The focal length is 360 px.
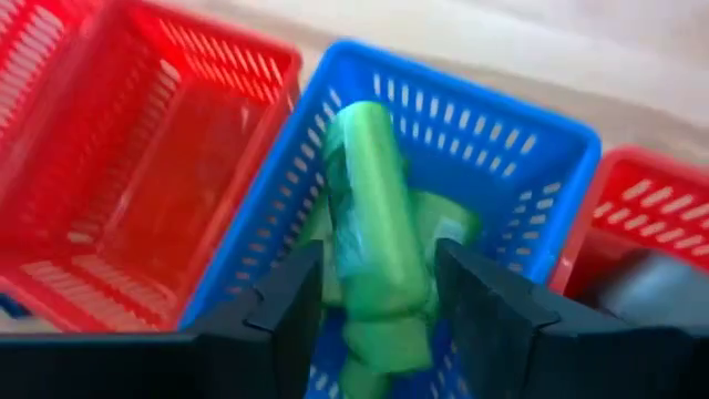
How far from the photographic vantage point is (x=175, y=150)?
0.22 m

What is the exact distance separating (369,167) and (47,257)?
0.589 ft

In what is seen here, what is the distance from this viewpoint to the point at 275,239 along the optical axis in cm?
17.1

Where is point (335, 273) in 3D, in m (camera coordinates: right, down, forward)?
(-0.008, 0.033, 0.161)

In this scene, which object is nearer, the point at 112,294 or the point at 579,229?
the point at 579,229

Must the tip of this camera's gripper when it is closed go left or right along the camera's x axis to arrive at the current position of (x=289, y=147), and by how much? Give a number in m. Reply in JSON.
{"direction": "left", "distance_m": 0.037}

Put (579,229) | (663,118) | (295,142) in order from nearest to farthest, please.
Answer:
(579,229), (295,142), (663,118)

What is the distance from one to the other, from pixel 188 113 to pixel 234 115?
0.103ft

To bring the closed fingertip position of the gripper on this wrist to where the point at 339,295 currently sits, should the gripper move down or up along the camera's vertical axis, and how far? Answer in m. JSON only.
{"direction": "down", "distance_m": 0.025}

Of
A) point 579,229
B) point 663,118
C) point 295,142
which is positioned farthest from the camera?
point 663,118

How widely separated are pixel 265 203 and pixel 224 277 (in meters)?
0.04

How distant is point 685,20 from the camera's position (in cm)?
18.5

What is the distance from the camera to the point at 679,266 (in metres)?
0.13

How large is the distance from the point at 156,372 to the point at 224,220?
4.70 inches

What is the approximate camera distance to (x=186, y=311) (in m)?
0.14

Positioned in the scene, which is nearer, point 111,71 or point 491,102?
point 491,102

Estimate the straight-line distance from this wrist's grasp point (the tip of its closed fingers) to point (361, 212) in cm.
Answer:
3.5

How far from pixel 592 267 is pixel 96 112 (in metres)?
0.27

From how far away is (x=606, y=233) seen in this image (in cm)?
17.0

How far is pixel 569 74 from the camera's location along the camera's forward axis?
0.19 meters

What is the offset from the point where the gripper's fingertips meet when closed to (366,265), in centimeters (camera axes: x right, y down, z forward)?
(-0.6, 0.7, 3.0)

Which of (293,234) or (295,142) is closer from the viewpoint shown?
(295,142)

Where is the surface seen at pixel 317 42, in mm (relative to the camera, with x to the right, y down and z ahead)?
(-22, -96, 223)

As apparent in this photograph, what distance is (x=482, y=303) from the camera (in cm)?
7.7

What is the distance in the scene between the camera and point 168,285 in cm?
20.7

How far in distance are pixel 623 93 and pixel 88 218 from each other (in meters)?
0.30

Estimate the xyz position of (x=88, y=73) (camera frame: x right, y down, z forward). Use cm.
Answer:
(-13.6, -6.4, 18.3)
